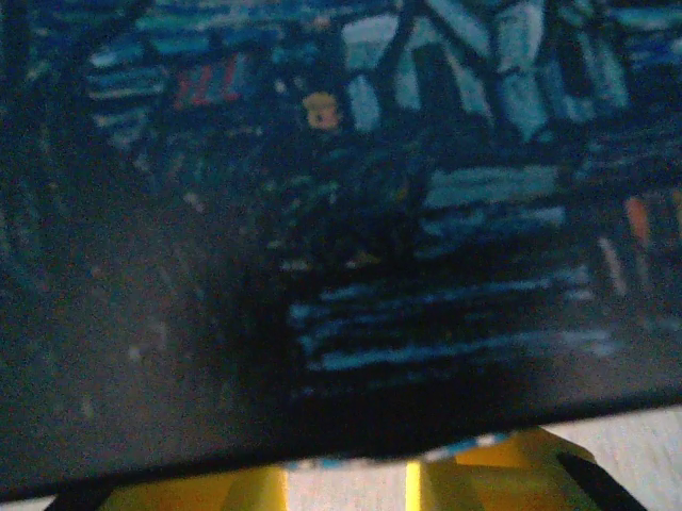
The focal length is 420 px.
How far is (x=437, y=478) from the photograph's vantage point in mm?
57

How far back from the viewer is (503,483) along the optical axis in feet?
0.180

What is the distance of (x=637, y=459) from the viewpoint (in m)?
0.144

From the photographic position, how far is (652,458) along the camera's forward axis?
144 mm

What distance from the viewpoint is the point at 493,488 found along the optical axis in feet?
0.178
